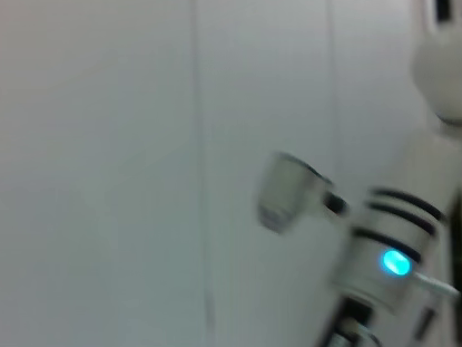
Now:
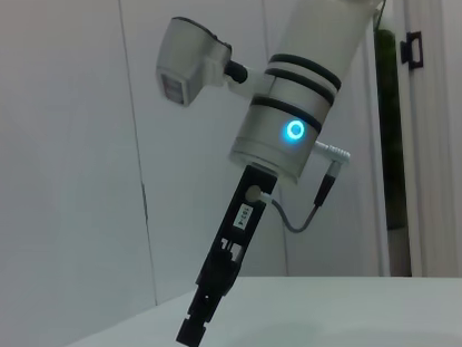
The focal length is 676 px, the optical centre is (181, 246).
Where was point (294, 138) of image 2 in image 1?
[393, 270]
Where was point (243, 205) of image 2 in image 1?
[336, 335]
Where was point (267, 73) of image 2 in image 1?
[367, 205]
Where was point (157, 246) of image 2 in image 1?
out of view
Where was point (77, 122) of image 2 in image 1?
[157, 230]
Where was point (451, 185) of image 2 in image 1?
out of view
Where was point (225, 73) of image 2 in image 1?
[323, 204]
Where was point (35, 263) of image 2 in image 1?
out of view
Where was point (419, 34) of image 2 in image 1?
out of view
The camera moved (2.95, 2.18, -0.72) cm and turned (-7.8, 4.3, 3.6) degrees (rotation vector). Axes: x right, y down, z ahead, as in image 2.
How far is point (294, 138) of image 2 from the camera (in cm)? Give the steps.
In image 1: (393, 270)
Lens distortion: small
Corrected for the turn = (393, 270) rotated by (7.8, -4.3, -3.6) degrees = (338, 167)
Disparity in x = 338 − 294 = 44 px
Pixels from centre = 338 − 181 = 157 px
Depth = (focal length × move right − pixels from centre × move ahead) ÷ disparity = (676 × 2.95 − 157 × (-0.72)) ÷ 44 = (1994.2 − (-113.04)) ÷ 44 = 2107.24 ÷ 44 = 47.9 cm
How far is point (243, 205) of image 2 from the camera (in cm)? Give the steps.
In image 1: (336, 335)
Lens distortion: small
Corrected for the turn = (336, 335) rotated by (7.8, -4.3, -3.6) degrees = (285, 234)
Disparity in x = 285 − 243 = 42 px
Pixels from centre = 285 − 181 = 104 px
Depth = (focal length × move right − pixels from centre × move ahead) ÷ disparity = (676 × 2.95 − 104 × (-0.72)) ÷ 42 = (1994.2 − (-74.88)) ÷ 42 = 2069.08 ÷ 42 = 49.3 cm
